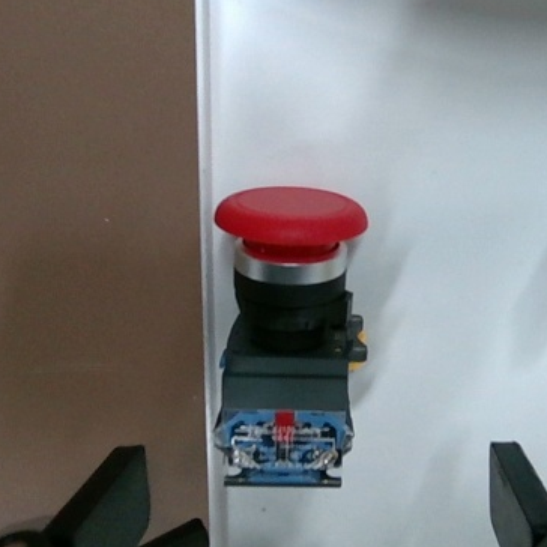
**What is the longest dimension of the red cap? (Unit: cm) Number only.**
4.5

